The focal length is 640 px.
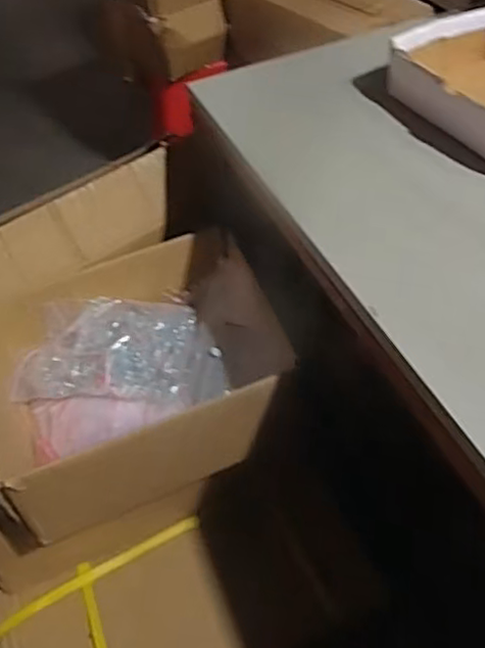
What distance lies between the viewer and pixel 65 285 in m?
0.788

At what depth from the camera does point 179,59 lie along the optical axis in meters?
1.332

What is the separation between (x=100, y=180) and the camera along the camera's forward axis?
848 mm

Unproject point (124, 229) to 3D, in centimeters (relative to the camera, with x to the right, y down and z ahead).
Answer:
(-16.1, -13.2, 85.6)

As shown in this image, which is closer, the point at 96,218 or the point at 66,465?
the point at 66,465

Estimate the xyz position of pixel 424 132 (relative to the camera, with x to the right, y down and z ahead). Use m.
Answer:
(0.202, -0.215, 0.688)

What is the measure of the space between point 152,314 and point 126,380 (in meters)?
0.088

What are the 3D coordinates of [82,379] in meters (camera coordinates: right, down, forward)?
(-0.191, 0.060, 0.779)

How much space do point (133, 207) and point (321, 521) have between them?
17.90 inches

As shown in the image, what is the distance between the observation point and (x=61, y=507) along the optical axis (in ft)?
2.251

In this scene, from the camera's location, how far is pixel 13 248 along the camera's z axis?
2.687 feet

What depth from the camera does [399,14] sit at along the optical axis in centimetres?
113.8

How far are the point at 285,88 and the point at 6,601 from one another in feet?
2.384

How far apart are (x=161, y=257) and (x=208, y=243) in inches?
2.86

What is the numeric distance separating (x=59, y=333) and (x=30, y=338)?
0.035 m

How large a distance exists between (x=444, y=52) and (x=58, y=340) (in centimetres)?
58.9

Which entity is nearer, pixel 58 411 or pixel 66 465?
pixel 66 465

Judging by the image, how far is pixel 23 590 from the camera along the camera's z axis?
884 mm

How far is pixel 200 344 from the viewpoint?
79.3 centimetres

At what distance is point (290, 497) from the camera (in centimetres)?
83.0
